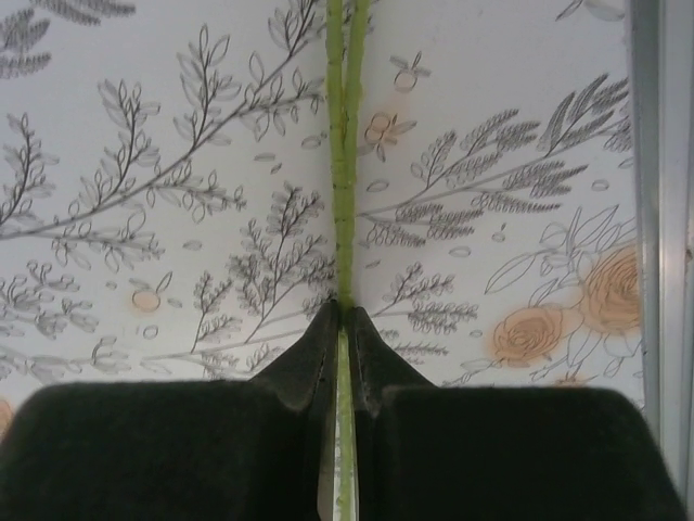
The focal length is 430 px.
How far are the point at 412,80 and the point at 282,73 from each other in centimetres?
3.5

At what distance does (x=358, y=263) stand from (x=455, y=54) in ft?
0.22

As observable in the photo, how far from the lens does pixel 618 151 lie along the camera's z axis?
0.13m

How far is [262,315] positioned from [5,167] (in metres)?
0.09

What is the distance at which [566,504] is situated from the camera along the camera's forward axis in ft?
0.10

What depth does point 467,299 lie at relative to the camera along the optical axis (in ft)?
0.50

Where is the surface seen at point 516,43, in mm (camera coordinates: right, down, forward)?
(45, -57, 113)

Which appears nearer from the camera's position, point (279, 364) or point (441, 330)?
point (279, 364)

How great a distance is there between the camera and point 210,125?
0.387 ft

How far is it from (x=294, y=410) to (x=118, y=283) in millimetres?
121

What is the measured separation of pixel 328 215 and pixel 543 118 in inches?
2.73

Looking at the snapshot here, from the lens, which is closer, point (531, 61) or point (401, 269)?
point (531, 61)

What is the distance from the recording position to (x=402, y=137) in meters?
0.12

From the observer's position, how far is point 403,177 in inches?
5.08

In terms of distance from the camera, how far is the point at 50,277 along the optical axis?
13.8 centimetres

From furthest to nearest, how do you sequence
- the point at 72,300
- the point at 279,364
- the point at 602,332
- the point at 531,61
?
the point at 602,332 > the point at 72,300 > the point at 531,61 > the point at 279,364

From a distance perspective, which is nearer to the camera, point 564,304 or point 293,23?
point 293,23

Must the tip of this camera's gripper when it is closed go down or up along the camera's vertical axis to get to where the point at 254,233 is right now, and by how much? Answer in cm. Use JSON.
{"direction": "up", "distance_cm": 2.7}

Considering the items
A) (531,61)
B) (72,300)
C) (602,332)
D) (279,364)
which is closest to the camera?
(279,364)

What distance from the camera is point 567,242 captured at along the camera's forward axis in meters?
0.14

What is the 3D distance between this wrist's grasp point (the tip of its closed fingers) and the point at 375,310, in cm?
1.2

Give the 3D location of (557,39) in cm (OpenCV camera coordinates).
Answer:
(5.6, -5.9, 11.3)

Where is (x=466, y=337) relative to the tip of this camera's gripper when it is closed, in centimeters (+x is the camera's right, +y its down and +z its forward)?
(4.6, 1.0, 1.2)

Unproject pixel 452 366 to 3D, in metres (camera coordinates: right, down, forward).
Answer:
(0.041, 0.042, 0.168)

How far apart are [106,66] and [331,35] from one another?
5.8cm

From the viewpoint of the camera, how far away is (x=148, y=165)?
4.81 inches

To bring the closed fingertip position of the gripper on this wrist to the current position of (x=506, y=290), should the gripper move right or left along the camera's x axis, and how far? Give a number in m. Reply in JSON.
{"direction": "right", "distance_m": 0.058}
